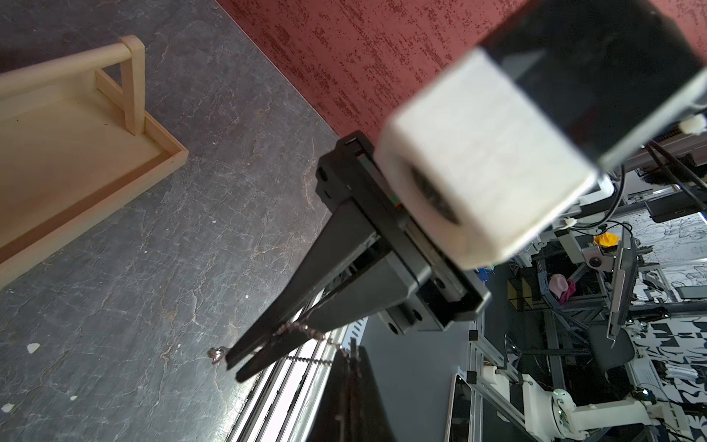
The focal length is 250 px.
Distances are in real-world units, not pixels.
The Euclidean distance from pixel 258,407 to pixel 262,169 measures 376 mm.
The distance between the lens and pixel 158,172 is 352 mm.
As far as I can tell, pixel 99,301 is 296 mm from the camera.
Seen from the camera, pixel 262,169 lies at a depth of 494 mm.
